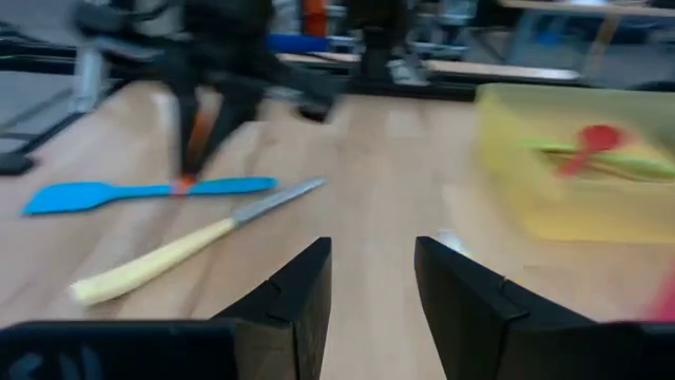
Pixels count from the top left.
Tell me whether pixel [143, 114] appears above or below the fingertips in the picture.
above
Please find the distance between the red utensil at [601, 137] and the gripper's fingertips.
approx. 39.7 centimeters
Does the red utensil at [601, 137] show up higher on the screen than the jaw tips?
yes
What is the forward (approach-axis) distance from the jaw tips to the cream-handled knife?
approx. 8.5 centimeters
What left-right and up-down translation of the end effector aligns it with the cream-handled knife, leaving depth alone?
16.3 centimeters left / 7.8 centimeters down
